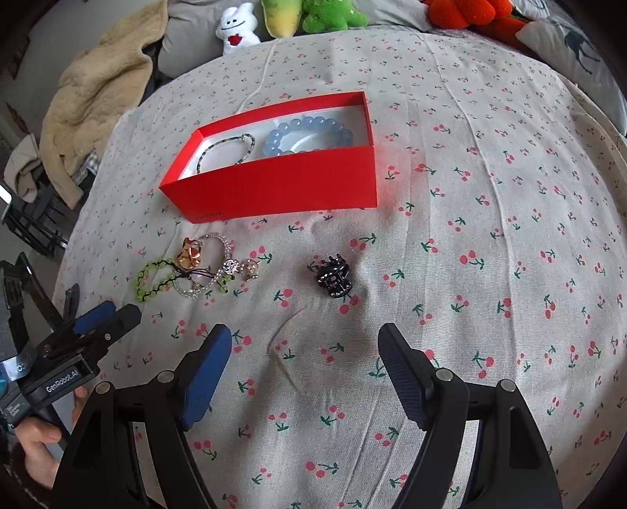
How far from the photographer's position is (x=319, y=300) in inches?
6.16

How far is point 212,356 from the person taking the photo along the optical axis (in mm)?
86

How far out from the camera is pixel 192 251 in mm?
204

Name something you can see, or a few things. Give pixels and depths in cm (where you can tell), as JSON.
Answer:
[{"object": "bed", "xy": [490, 235], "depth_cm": 13.9}, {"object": "red box", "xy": [282, 188], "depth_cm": 17.1}, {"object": "green bead bracelet", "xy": [155, 280]}]

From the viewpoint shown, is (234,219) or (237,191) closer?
(237,191)

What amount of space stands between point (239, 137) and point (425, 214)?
0.603 feet

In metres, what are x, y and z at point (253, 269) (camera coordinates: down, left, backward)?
(0.004, 0.041, -0.181)

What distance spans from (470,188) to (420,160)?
51mm

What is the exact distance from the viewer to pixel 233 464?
0.354ft

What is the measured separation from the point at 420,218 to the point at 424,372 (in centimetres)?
11.8

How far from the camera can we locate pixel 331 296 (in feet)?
0.51

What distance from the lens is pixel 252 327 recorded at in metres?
0.16

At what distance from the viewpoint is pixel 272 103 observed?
0.27 meters

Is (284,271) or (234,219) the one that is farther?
(234,219)

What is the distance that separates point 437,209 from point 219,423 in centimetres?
21.5

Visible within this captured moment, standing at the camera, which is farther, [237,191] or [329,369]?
[237,191]

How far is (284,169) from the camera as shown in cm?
15.4

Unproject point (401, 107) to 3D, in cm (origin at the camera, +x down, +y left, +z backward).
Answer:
(-17.7, -10.7, -21.5)
